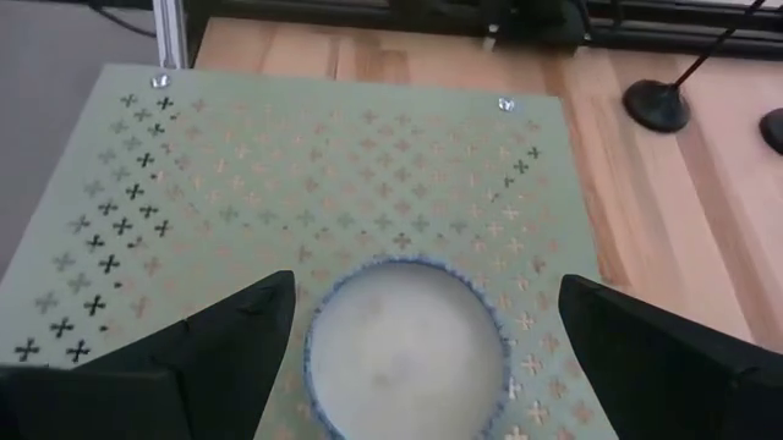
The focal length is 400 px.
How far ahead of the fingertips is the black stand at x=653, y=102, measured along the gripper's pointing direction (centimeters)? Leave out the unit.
34.0
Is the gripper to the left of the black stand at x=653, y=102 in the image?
yes
